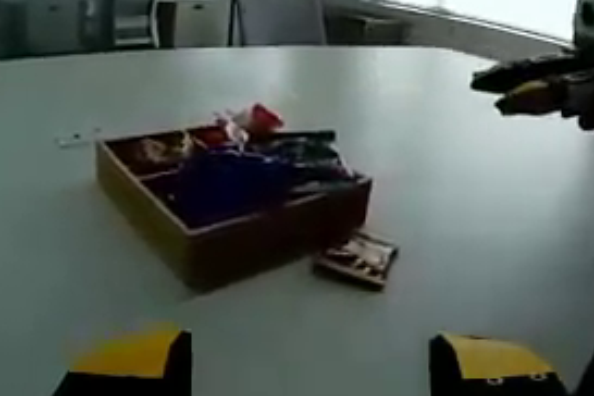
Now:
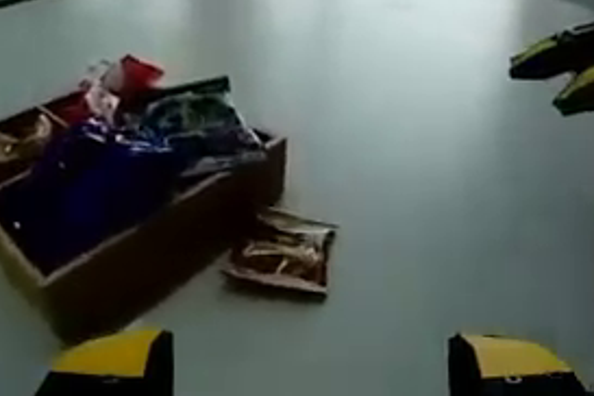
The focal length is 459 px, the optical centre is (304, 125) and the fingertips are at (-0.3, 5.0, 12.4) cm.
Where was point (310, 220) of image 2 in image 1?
[380, 240]
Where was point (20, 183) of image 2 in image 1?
[171, 176]
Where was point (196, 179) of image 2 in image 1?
[304, 194]
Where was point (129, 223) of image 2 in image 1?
[255, 210]
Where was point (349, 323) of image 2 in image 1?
[398, 317]
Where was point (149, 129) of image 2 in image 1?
[275, 154]
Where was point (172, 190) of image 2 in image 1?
[286, 198]
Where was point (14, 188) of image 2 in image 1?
[166, 177]
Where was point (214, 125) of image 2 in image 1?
[321, 162]
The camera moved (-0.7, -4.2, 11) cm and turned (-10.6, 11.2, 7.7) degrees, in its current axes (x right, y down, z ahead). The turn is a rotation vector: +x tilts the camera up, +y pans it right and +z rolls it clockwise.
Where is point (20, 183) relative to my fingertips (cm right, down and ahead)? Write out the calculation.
Same point in image 1: (171, 176)
Lens distortion: too large to triangulate
Depth by eye ≈ 24.7 cm
Right of the camera ≈ -17.9 cm
Down from the camera ≈ 3.7 cm
From the fingertips = (right, down, depth) - fingertips = (-17.9, 3.7, 24.7) - (-0.3, 5.0, 12.4) = (-17.6, -1.3, 12.3) cm
Between the fingers? no
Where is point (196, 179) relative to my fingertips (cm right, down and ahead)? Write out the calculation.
Same point in image 1: (304, 194)
Lens distortion: small
With the camera's turn undone = (304, 194) rotated by (10.6, -11.2, -7.7) degrees = (217, 114)
Shift in y = 114 - 179 = -65 px
Pixels from centre = 114 - 125 = -11 px
Depth = (focal length * move down - pixels from centre * move ahead) / shift = (459 * (-4.2) - (-11) * 11) / (-65) = (-1927.8 - (-121)) / (-65) = -1806.8 / (-65) = 27.8 cm
Right of the camera ≈ -6.7 cm
Down from the camera ≈ 3.3 cm
From the fingertips = (right, down, depth) - fingertips = (-6.7, 3.3, 27.8) - (-0.3, 5.0, 12.4) = (-6.4, -1.7, 15.4) cm
Between the fingers? no
